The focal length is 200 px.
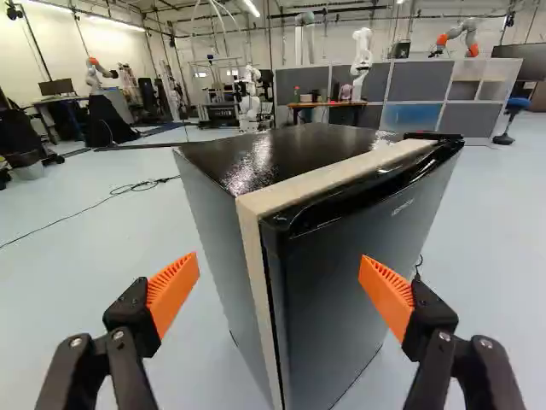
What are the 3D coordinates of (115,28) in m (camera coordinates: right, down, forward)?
(-4.664, -5.216, 5.486)

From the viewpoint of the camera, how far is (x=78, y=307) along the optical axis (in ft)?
3.417

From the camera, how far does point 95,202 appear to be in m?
2.130

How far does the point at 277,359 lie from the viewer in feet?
1.159

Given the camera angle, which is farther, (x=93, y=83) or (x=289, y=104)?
(x=93, y=83)

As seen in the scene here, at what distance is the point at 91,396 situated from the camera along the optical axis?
0.306 ft

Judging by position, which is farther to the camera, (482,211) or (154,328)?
(482,211)

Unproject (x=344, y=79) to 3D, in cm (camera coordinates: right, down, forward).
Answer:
(94.3, -201.0, 301.8)

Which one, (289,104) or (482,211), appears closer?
(482,211)

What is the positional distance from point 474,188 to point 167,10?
9.319m

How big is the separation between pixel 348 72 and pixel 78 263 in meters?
3.747

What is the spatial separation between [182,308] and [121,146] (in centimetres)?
498.1

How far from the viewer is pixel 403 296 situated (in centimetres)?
12.6

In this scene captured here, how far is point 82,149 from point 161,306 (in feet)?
20.532

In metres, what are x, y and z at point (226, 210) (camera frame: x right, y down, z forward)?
(-0.077, -0.004, 0.287)

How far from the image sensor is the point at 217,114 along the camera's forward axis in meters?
5.624

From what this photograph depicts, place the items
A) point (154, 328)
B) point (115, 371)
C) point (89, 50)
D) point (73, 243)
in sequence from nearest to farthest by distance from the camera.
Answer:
1. point (115, 371)
2. point (154, 328)
3. point (73, 243)
4. point (89, 50)

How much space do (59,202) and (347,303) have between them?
3093mm

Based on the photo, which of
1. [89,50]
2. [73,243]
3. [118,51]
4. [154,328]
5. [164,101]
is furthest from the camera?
[164,101]

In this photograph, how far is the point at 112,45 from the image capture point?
216.82 inches

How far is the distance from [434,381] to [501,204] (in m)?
2.511

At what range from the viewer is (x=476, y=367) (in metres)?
0.093

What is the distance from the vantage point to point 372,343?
65.3 cm
